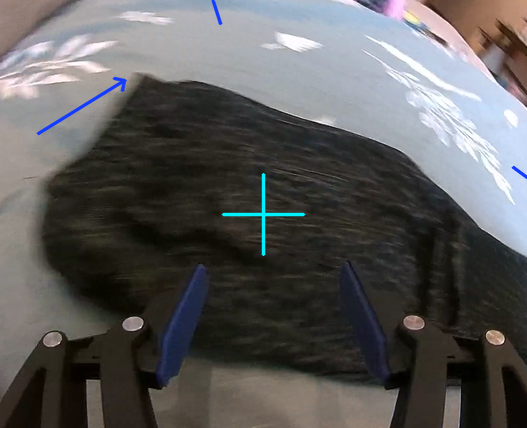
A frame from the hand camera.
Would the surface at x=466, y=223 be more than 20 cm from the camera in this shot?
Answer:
yes
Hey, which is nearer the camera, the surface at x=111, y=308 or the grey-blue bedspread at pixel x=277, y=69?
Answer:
surface at x=111, y=308
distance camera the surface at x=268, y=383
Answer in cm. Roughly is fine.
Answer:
16
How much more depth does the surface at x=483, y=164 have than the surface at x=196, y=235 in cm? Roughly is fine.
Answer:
21
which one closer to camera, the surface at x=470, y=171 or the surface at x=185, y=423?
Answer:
surface at x=185, y=423
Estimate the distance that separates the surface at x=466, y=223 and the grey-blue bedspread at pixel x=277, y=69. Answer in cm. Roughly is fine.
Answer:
29
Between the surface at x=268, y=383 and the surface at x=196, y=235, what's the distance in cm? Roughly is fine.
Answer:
10
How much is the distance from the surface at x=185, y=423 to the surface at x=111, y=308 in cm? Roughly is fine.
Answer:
8
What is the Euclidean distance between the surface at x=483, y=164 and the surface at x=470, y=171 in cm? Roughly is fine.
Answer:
7
